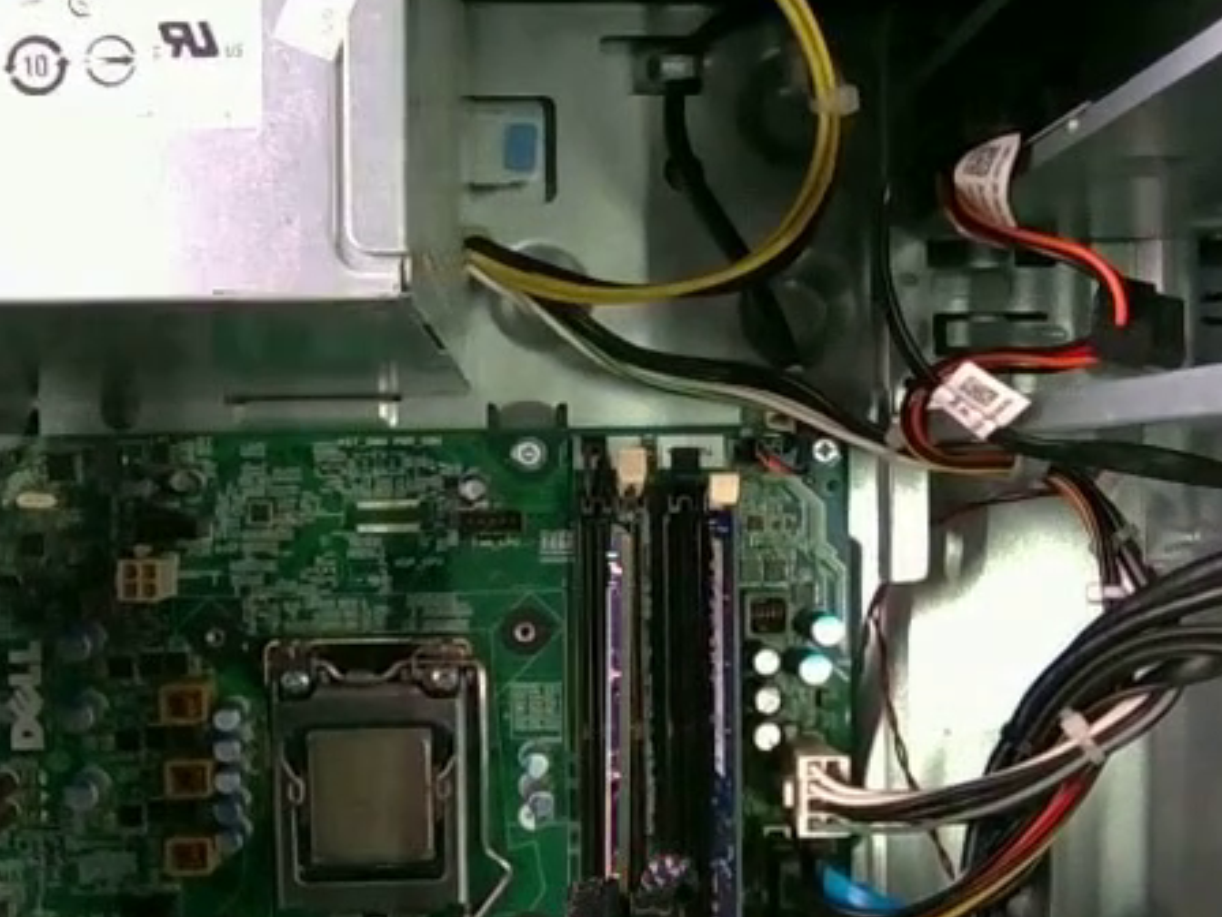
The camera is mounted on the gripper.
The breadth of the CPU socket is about 5cm.
